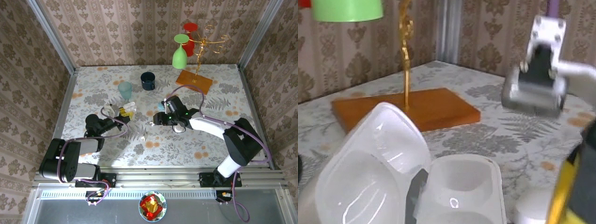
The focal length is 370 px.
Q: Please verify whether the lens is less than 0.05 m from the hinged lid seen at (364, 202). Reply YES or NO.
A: NO
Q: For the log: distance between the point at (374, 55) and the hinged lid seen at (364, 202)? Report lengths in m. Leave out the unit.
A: 0.723
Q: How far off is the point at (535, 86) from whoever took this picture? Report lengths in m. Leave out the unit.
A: 0.227
